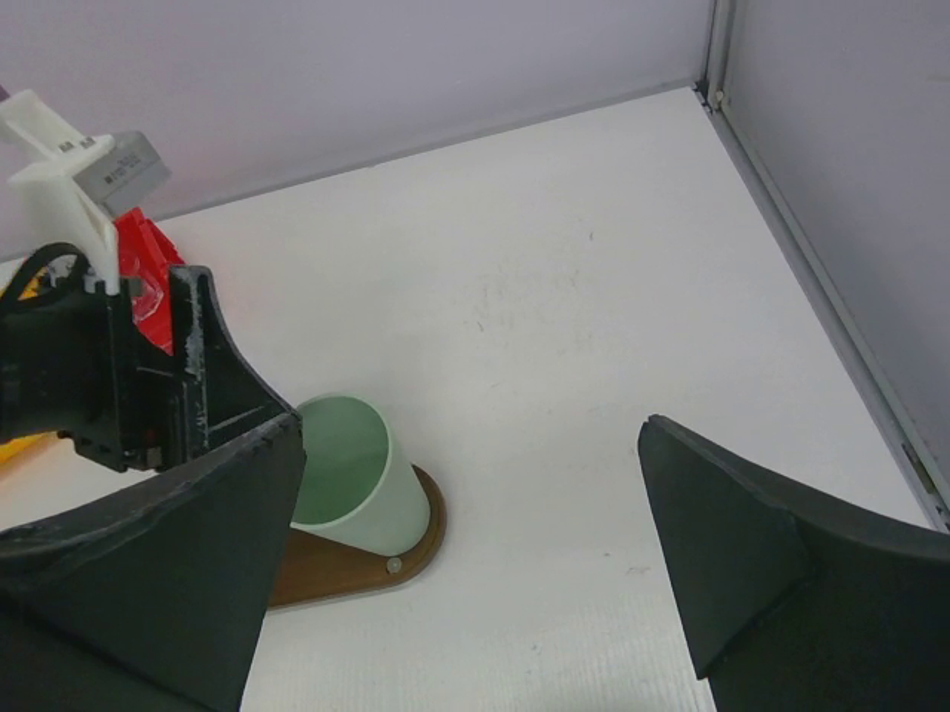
Q1. Lateral offset, tool tip to the cup @ (374, 500)?
A1. left by 5.7 cm

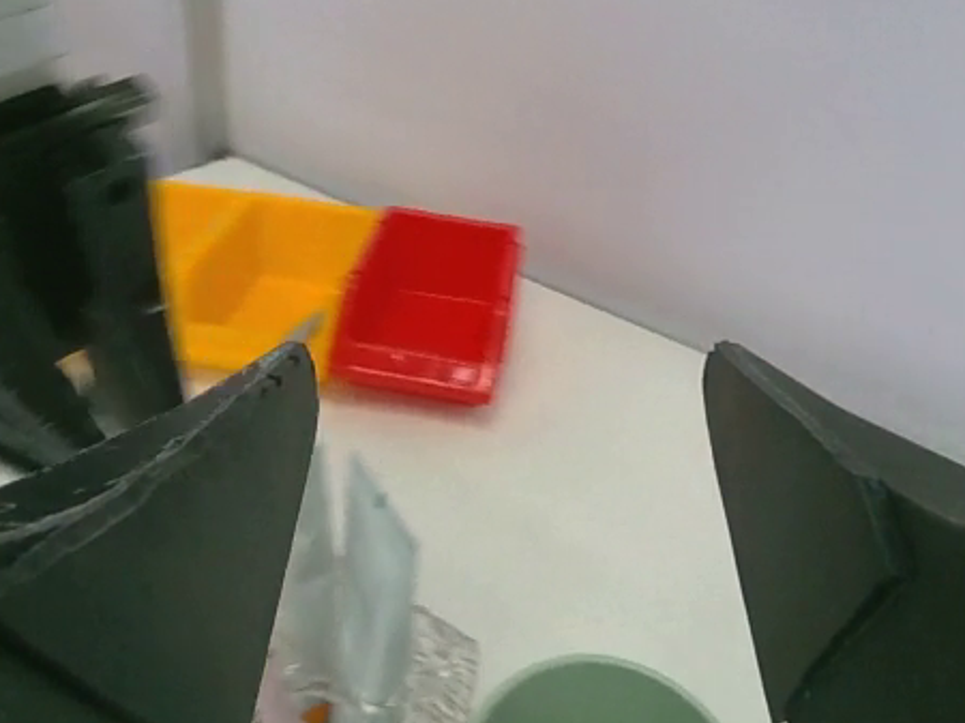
Q2. Lateral offset, tool tip to the mint-green cup @ (582, 713)?
A2. right by 2.3 cm

